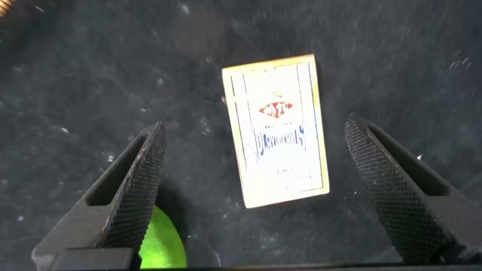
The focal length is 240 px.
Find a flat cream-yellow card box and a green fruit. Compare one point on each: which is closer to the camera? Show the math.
Flat cream-yellow card box: at (277, 143), depth ≈ 16.7 cm
Green fruit: at (162, 245), depth ≈ 14.5 cm
Depths: 14.5 < 16.7
Closer to the camera: green fruit
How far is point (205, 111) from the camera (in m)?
0.176
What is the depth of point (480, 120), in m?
0.194
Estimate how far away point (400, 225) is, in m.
0.083
